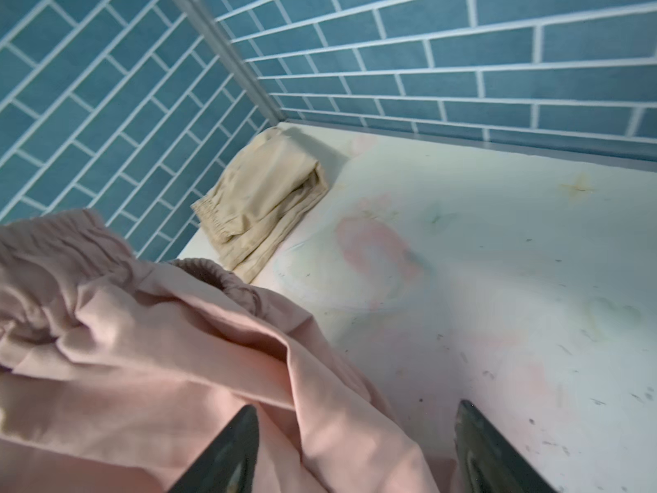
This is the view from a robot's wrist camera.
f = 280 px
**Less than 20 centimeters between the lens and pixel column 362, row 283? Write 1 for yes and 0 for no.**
0

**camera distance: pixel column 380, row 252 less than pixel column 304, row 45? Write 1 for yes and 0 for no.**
1

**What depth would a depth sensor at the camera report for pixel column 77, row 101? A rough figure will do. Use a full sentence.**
The camera is separated from pixel column 77, row 101 by 55 centimeters.

